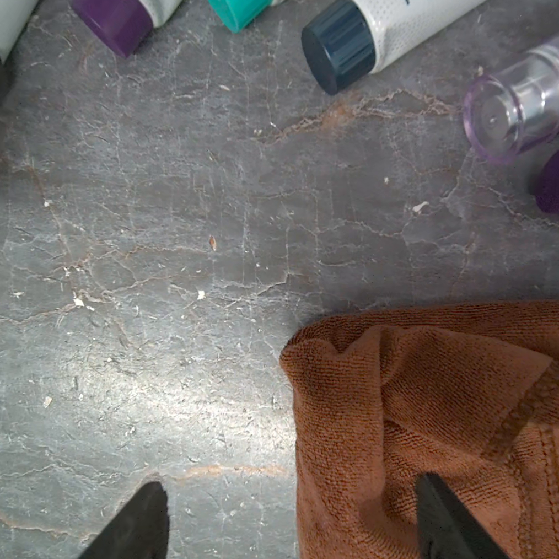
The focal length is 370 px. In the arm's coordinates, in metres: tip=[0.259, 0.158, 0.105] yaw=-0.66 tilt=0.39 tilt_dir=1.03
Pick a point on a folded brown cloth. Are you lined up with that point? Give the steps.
Folded brown cloth: pixel (453, 418)
Going straight down, the gripper lands at: (297, 432)
Offset right in the picture ≈ 0.059 m
Offset up in the picture ≈ 0.008 m
Picture right, in the arm's axes = (cos(yaw), sin(yaw)) = (cos(-0.66), sin(-0.66)) = (0.790, -0.613)
Picture up, in the arm's axes = (-sin(yaw), cos(yaw)) = (0.613, 0.790)
Move = offset right × picture right + offset up × picture up = 0.059 × (0.790, -0.613) + 0.008 × (0.613, 0.790) = (0.052, -0.030) m
Goal = tip + move = (0.259, 0.158) + (0.052, -0.030) = (0.311, 0.128) m
Distance to move = √(0.052² + (-0.030)²) = 0.060 m
Lined up (within 0.02 m)? 0.060 ≥ 0.02, so no
